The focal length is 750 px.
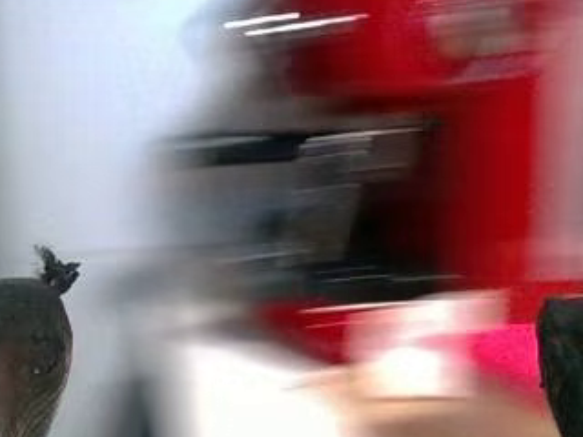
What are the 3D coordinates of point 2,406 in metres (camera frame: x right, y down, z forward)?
(-0.030, 0.020, 0.075)

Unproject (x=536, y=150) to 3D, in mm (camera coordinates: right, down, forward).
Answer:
(158, -44, 492)

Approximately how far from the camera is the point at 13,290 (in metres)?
0.086

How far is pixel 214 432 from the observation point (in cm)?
39.1

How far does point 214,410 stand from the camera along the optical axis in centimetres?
42.1

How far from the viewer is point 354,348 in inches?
18.72

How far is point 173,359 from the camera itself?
1.662 ft

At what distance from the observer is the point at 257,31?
1.763ft

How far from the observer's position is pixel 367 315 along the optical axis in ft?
1.574

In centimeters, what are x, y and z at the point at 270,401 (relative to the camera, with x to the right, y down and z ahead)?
(-1.3, 10.8, 43.1)

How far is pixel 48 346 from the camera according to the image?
0.091m

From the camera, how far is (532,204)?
1.630ft

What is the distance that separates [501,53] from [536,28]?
27mm
